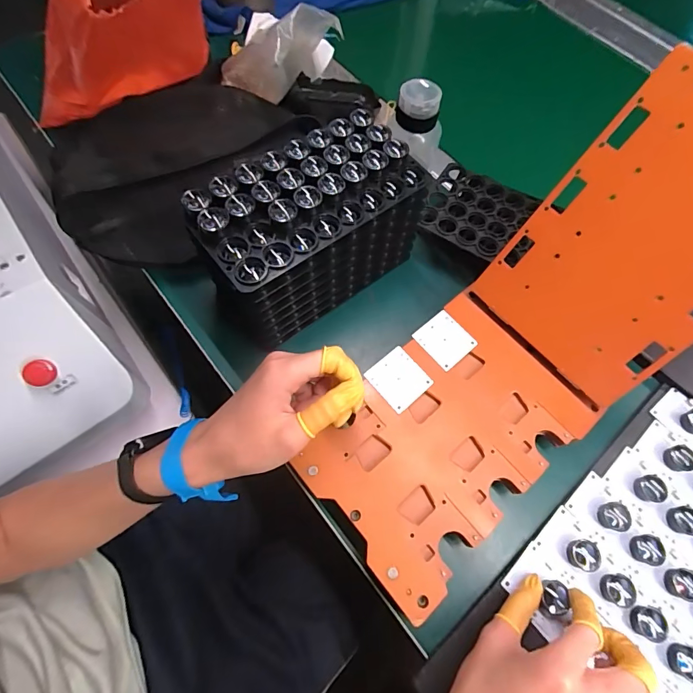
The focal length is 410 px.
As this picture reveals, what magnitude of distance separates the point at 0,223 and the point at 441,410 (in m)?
0.543

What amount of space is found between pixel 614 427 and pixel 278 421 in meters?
0.321

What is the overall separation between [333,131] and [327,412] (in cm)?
24.2

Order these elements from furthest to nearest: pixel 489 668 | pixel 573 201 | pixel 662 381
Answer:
1. pixel 662 381
2. pixel 573 201
3. pixel 489 668

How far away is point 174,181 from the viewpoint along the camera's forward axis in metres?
0.463

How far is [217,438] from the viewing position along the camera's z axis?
0.299 m

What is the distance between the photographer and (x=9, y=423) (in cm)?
48.7

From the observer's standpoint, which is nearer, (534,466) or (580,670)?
(580,670)

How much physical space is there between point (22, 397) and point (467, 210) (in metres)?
0.536

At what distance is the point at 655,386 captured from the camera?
0.395 m

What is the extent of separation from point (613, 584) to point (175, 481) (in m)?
0.352

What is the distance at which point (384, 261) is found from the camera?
1.408 feet

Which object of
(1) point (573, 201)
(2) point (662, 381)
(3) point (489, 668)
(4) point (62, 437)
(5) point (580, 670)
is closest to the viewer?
(5) point (580, 670)

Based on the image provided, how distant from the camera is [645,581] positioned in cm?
33.1

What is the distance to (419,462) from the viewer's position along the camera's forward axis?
34.4cm

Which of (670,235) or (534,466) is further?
(534,466)

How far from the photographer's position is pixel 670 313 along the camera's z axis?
11.80 inches

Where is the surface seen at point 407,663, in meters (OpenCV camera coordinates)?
(0.118, 0.579, 0.777)

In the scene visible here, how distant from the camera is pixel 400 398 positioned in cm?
36.2

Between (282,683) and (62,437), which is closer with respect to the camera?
(282,683)

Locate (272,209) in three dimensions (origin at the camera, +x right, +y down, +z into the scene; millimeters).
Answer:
(-56, -108, 317)

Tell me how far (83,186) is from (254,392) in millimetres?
334

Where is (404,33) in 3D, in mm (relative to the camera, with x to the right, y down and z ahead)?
(109, -570, 702)
